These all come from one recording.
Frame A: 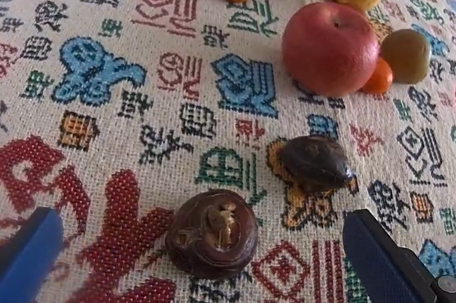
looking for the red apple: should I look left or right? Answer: Right.
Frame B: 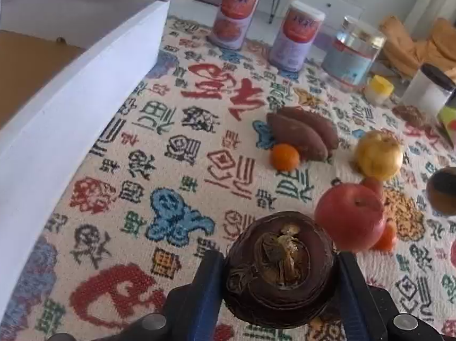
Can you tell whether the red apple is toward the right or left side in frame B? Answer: Right.
